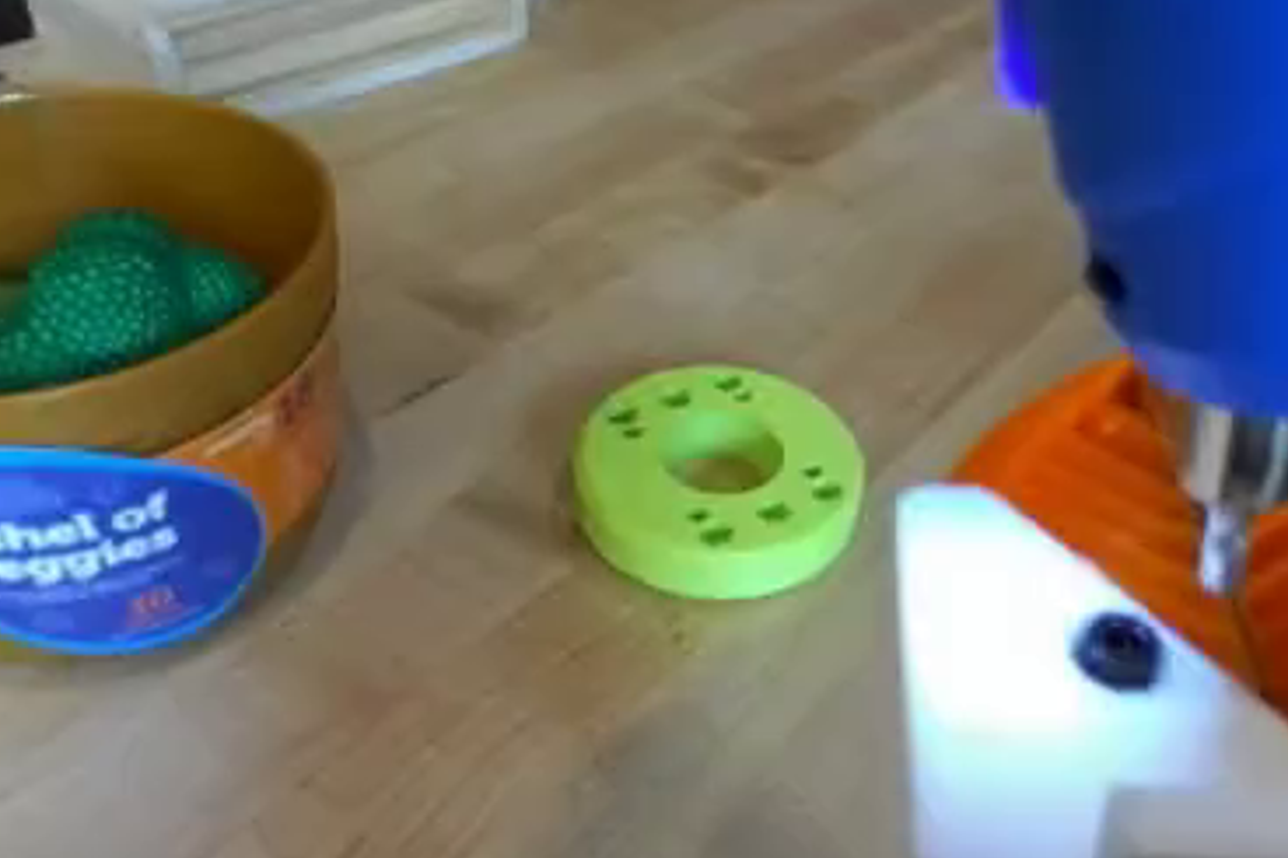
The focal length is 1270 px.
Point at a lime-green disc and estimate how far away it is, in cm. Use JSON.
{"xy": [719, 457], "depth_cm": 40.8}
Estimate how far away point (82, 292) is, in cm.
28.3
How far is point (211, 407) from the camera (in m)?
0.29
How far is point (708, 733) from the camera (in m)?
0.33
